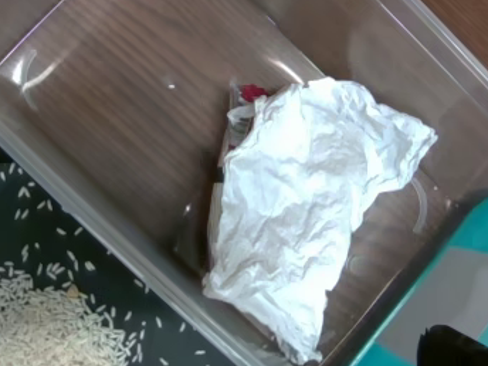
<question>How far should the hand move laterally to line up with the white tissue seen at (331, 151)?
A) right by 78 mm B) left by 78 mm</question>
<answer>A) right by 78 mm</answer>
<question>Would the hand remain short of the white tissue seen at (331, 151) following a 100 mm forward move along its axis?
A) Yes B) No</question>
<answer>A) Yes</answer>
